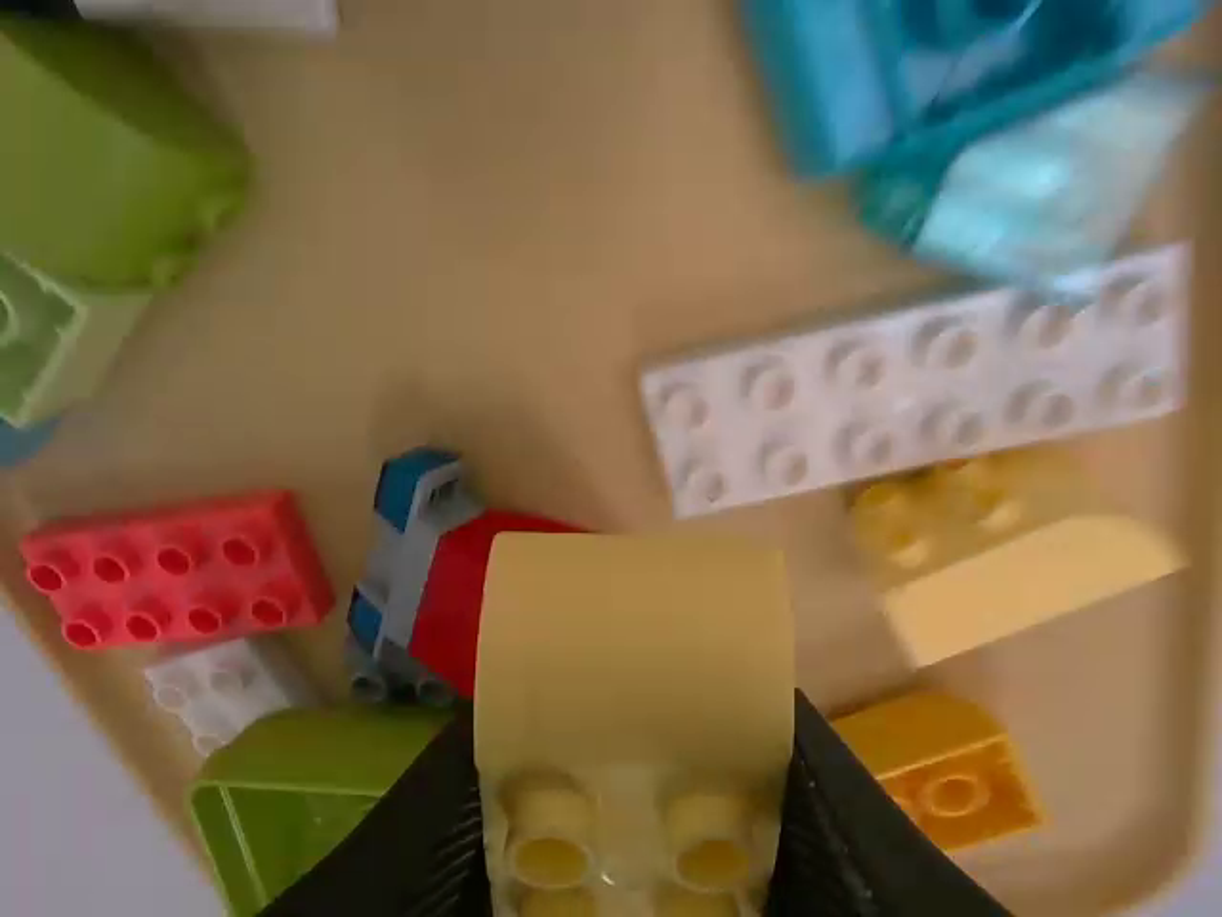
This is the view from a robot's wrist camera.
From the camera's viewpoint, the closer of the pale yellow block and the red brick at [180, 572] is the pale yellow block.
